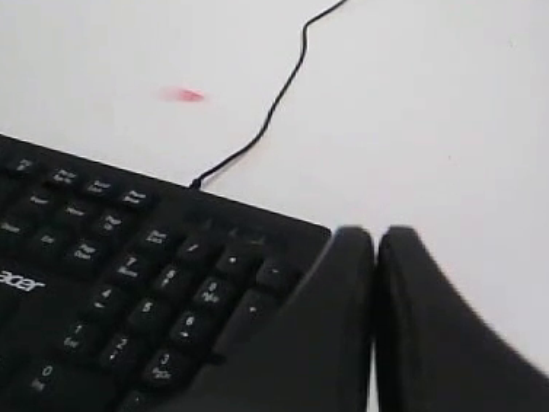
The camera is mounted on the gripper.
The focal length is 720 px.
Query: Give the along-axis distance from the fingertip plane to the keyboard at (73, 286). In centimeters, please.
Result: Approximately 15.6 cm.
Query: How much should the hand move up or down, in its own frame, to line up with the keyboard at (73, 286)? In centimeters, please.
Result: Shift 9.8 cm down.
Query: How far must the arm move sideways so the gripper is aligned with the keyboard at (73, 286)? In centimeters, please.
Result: About 12.1 cm left, I think.
